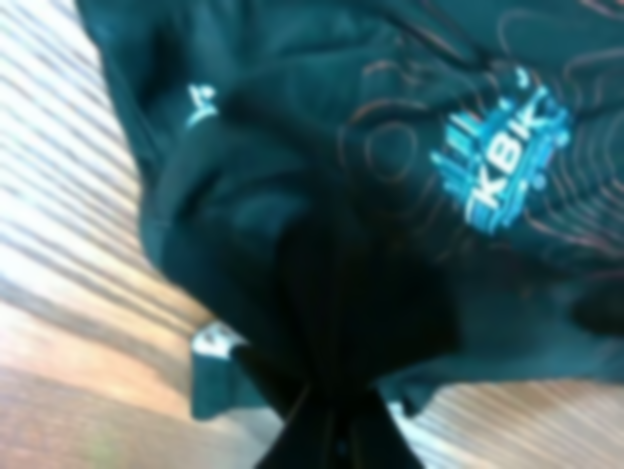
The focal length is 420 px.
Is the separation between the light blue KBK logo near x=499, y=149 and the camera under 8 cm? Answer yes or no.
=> No.
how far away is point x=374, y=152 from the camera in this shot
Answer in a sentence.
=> I'd say 17.9 cm.
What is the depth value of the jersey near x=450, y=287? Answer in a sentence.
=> It's 22.0 cm away.
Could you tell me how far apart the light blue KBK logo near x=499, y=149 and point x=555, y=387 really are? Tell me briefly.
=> Around 20.0 cm, point to point.
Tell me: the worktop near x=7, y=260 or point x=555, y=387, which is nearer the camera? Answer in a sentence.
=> Pretty sure it's the worktop near x=7, y=260.
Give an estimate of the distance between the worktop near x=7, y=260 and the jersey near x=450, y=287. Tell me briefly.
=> Around 19.7 cm, point to point.
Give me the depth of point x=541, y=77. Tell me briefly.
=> 17.7 cm, roughly.
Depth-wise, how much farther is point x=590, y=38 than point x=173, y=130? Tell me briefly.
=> 2.5 cm, approximately.
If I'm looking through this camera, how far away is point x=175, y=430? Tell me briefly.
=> Somewhere near 22.3 cm.
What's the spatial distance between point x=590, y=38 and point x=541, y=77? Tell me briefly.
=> Somewhere around 3.5 cm.
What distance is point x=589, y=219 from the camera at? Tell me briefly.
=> 22.2 cm from the camera.
